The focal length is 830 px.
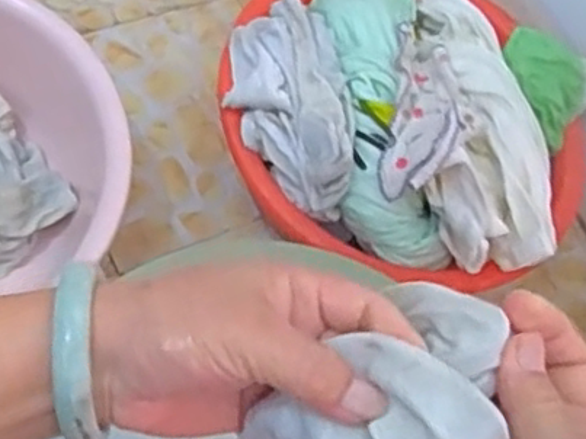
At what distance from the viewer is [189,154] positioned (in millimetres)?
958

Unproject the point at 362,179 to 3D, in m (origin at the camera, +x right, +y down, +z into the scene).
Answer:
(0.063, -0.037, 0.780)

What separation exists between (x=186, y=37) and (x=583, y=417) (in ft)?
2.58

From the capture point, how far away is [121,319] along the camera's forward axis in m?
0.32

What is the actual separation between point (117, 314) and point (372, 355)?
10.0 centimetres

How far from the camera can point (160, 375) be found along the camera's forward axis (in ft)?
1.03

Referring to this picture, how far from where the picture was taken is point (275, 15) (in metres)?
0.83

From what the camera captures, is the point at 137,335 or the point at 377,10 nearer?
the point at 137,335

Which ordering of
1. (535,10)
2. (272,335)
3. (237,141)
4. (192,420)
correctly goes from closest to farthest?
(272,335)
(192,420)
(237,141)
(535,10)

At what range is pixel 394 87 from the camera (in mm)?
802

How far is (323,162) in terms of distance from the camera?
2.526 ft

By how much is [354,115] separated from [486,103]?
14.0cm

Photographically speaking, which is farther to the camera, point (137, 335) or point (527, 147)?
point (527, 147)

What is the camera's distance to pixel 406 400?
11.96 inches

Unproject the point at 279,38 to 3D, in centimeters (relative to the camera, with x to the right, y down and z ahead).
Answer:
(-1.4, -18.0, 82.1)

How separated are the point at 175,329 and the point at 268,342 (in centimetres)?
3.6

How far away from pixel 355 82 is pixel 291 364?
1.762ft

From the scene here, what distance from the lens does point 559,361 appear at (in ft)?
1.14

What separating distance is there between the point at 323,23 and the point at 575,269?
0.45 metres

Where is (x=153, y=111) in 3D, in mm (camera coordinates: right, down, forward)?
(-164, -127, 953)

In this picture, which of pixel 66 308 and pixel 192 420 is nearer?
pixel 66 308

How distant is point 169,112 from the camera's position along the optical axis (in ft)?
3.15

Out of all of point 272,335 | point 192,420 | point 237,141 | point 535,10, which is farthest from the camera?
point 535,10
